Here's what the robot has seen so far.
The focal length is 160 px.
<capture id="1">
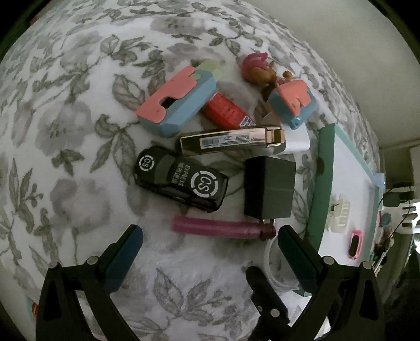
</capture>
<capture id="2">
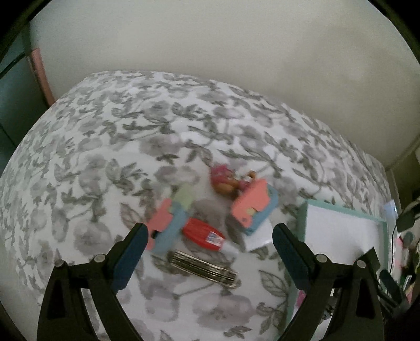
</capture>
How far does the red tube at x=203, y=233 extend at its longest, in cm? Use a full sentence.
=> Tip to tip, the red tube at x=203, y=233 measures about 5.0 centimeters.
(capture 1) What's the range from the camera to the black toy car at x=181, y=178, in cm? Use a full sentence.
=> Looking through the camera, the black toy car at x=181, y=178 is about 10.3 centimeters away.
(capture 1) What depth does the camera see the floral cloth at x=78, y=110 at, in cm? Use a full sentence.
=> The floral cloth at x=78, y=110 sits 10.3 centimeters from the camera.
